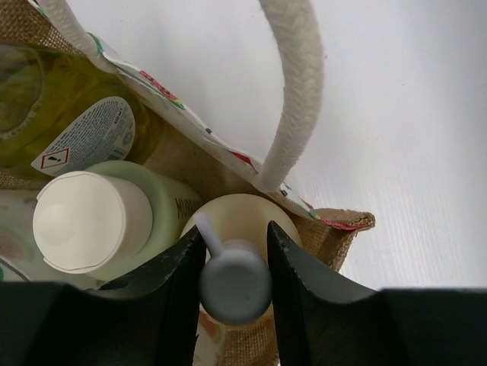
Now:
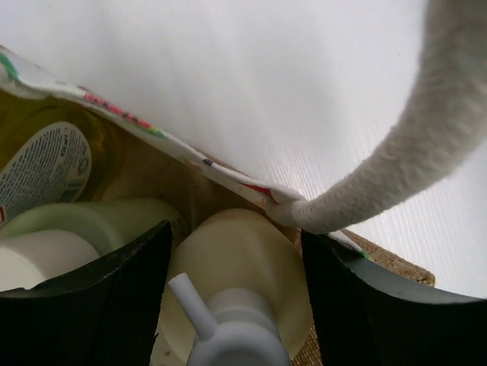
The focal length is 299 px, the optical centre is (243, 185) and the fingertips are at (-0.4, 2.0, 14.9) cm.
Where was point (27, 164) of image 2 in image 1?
[92, 120]
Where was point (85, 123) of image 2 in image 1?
[136, 107]
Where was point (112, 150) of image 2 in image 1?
[151, 134]
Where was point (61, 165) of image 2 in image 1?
[112, 131]
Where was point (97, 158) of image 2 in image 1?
[138, 137]
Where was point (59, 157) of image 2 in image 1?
[113, 124]
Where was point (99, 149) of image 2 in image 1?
[142, 132]
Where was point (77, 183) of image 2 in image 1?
[120, 151]
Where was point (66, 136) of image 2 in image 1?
[121, 109]
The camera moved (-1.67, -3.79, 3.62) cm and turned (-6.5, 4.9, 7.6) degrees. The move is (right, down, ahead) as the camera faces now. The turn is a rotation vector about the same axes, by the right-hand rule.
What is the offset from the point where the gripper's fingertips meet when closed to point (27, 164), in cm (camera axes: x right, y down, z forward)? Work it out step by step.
Same point in image 1: (92, 120)
Lens distortion: small
Without the rotation = (92, 120) rotated by (6.5, -4.9, -7.6) degrees = (43, 103)
Shift in y = 103 - 164 = -61 px
Pixels from centre = 103 - 185 = -82 px
Depth = (focal length × move down - pixels from centre × move ahead) / shift = (299 × (-3.79) - (-82) × 3.62) / (-61) = (-1133.21 - (-296.84)) / (-61) = -836.37 / (-61) = 13.7 cm
Right of the camera = (x - centre x) × depth / focal length = (27 - 243) × 13.7 / 299 = -9.9 cm
Down from the camera = (y - centre y) × depth / focal length = (164 - 185) × 13.7 / 299 = -1.0 cm
Offset = (right, down, depth) - fingertips = (-9.9, -1.0, 13.7) - (-0.4, 2.0, 14.9) = (-9.5, -3.0, -1.2) cm
Between the fingers? no
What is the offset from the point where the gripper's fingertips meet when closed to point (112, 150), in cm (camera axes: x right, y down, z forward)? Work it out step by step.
Same point in image 1: (151, 134)
Lens distortion: small
Without the rotation = (151, 134) rotated by (6.5, -4.9, -7.6) degrees = (111, 111)
Shift in y = 111 - 150 = -39 px
Pixels from centre = 111 - 185 = -74 px
Depth = (focal length × move down - pixels from centre × move ahead) / shift = (299 × (-3.79) - (-74) × 3.62) / (-39) = (-1133.21 - (-267.88)) / (-39) = -865.33 / (-39) = 22.2 cm
Right of the camera = (x - centre x) × depth / focal length = (112 - 243) × 22.2 / 299 = -9.7 cm
Down from the camera = (y - centre y) × depth / focal length = (150 - 185) × 22.2 / 299 = -2.6 cm
Offset = (right, down, depth) - fingertips = (-9.7, -2.6, 22.2) - (-0.4, 2.0, 14.9) = (-9.3, -4.6, 7.3) cm
Between the fingers? no
